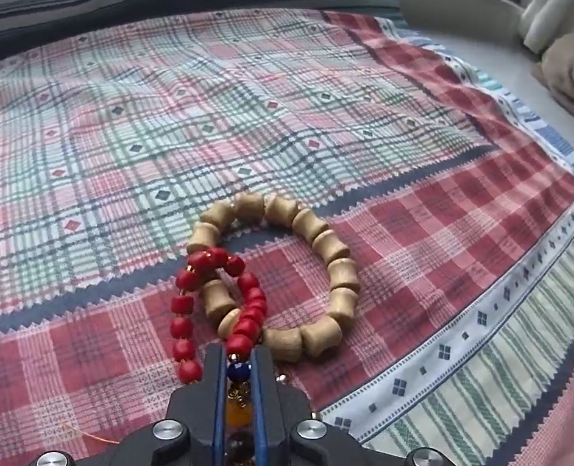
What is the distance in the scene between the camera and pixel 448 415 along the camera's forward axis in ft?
0.480

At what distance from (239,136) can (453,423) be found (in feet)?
0.710

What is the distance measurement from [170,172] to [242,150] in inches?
1.99

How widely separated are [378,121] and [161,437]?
0.928 ft

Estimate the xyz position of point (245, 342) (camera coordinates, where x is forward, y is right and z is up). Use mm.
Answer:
(130, -14, -39)

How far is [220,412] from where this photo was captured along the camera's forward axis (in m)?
0.084

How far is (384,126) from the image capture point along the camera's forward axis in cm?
29.2

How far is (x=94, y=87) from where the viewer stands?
25.9cm

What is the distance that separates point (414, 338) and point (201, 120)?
198 mm

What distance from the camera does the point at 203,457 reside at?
68 mm

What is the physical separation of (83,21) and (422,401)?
454mm

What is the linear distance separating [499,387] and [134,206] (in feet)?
0.712

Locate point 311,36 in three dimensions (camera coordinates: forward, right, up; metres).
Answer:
(0.409, 0.035, 0.236)

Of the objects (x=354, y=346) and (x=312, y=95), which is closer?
(x=354, y=346)

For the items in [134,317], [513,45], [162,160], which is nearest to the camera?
[134,317]

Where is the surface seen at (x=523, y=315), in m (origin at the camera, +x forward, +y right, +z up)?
(0.190, 0.144, -0.046)

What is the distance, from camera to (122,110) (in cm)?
25.3

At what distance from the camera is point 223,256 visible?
15.9 centimetres

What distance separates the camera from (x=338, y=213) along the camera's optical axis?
21.7 cm

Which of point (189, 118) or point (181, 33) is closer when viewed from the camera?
point (189, 118)

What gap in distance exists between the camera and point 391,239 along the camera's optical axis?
20.8cm

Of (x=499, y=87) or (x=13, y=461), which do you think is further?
(x=499, y=87)

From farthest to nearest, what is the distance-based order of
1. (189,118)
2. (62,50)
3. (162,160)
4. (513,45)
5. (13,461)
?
(513,45), (62,50), (189,118), (162,160), (13,461)
